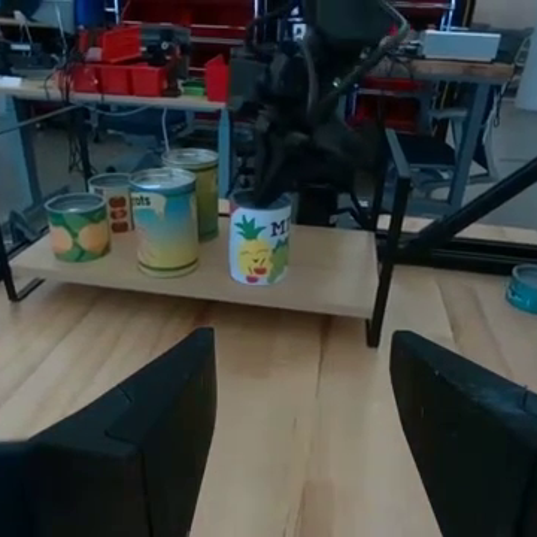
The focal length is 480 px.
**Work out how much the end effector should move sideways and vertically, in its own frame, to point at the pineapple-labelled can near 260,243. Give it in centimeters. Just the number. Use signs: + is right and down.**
[-2.1, 8.0]

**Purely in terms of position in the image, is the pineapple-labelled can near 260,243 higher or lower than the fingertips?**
higher

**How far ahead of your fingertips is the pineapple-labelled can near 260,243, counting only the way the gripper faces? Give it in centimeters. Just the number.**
36.5

